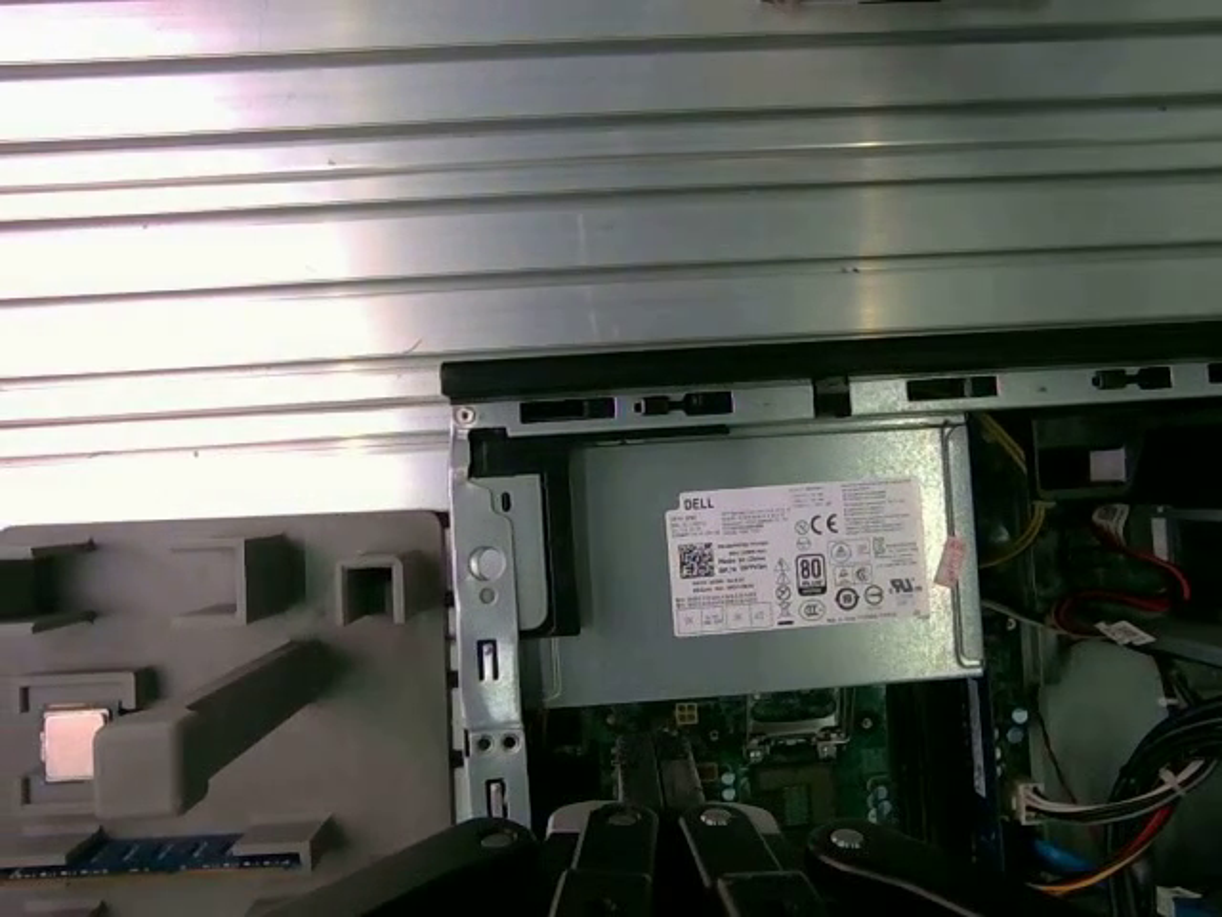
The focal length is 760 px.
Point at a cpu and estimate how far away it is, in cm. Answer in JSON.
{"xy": [75, 740], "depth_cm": 35.0}
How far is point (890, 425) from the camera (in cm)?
22.5
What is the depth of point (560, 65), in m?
0.390
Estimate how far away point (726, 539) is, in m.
0.224
